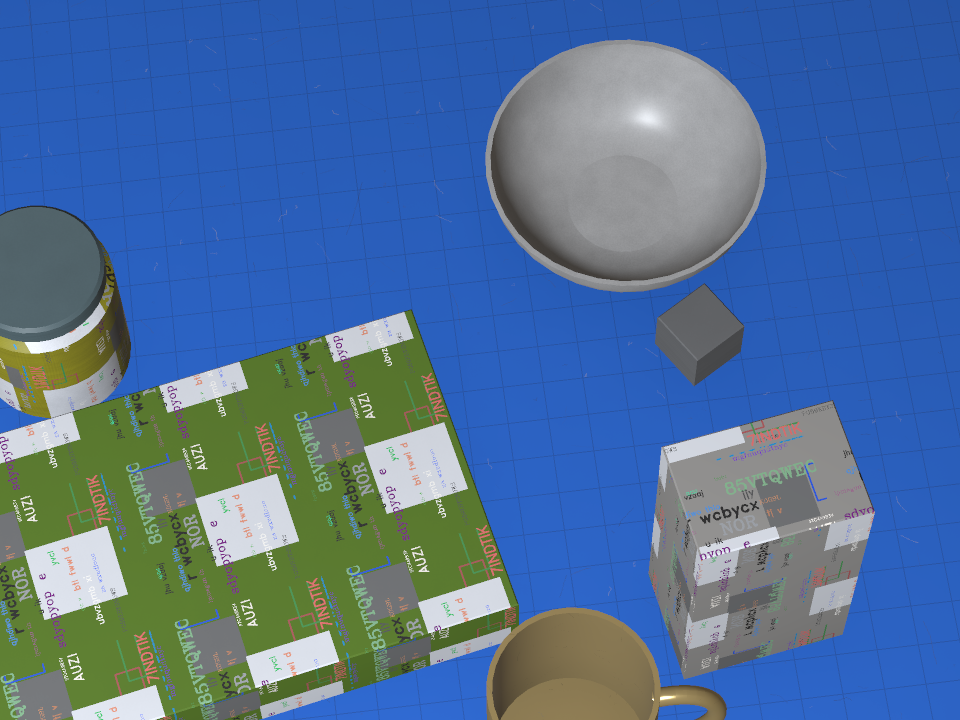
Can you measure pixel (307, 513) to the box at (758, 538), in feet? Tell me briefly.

They're about 0.9 ft apart.

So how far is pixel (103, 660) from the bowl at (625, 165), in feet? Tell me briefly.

About 1.4 ft.

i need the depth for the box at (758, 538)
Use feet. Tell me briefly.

Estimated at 5.2 ft.

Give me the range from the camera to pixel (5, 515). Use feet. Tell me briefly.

I'd estimate 5.7 ft.

